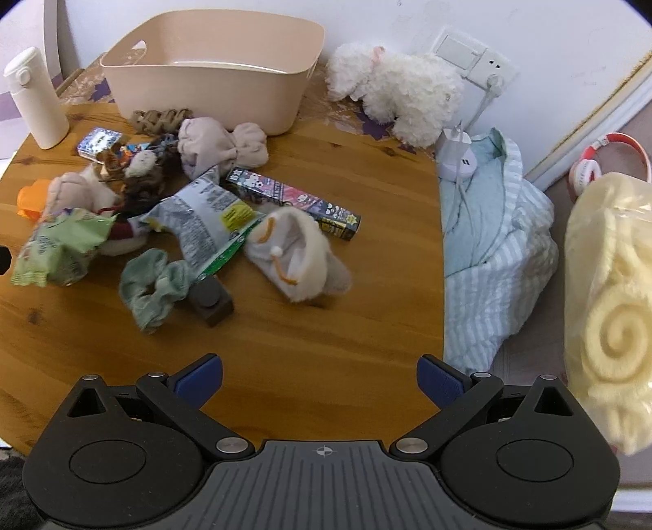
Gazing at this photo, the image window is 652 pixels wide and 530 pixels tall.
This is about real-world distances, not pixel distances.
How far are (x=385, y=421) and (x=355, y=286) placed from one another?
15.1 cm

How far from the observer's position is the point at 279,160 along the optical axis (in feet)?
1.19

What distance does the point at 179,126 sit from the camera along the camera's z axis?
0.935 ft

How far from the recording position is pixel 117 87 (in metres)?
0.23

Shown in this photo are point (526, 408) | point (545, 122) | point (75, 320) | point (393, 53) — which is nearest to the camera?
point (526, 408)

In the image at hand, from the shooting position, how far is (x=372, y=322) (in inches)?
12.71

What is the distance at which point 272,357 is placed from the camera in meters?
0.28

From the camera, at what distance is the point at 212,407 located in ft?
0.84

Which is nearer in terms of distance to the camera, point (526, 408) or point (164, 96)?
point (526, 408)

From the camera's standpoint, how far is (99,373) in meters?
0.23

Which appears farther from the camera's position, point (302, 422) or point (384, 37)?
point (384, 37)

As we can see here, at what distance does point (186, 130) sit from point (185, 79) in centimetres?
6.5

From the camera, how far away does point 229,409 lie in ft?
0.84

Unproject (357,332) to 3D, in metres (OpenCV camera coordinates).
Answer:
(0.033, 0.047, 0.315)

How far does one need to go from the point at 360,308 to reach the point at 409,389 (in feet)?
0.35

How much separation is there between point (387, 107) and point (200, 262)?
334 millimetres

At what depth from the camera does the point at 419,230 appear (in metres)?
0.38

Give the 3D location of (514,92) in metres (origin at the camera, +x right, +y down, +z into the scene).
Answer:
(0.366, -0.381, 0.404)

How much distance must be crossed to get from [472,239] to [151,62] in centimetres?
64.6

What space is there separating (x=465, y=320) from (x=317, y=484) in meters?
0.55

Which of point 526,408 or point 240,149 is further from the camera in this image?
point 240,149

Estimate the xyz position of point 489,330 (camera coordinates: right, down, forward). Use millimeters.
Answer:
(323, 85, 529)

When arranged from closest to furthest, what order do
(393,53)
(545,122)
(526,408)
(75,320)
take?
(526,408) < (75,320) < (393,53) < (545,122)
